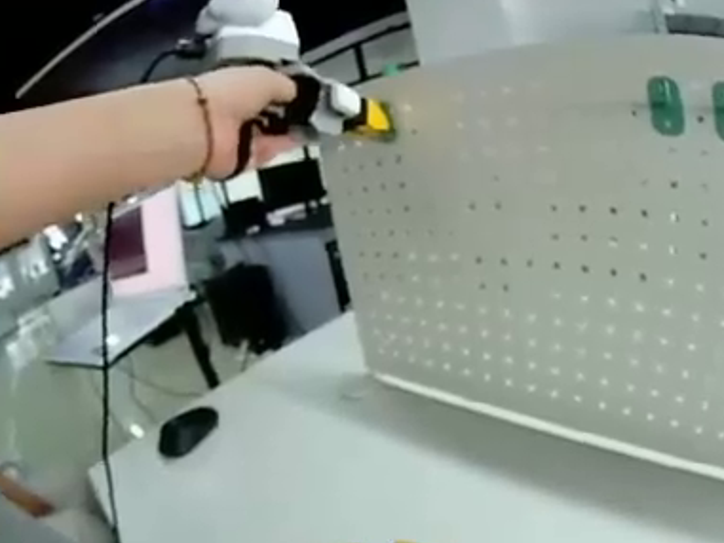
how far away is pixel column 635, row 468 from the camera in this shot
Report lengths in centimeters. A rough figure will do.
Looks like 28 centimeters.
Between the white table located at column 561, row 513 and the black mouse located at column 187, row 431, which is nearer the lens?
The white table, I think.
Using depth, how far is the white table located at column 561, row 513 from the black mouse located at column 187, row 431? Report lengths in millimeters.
roughly 452 millimeters
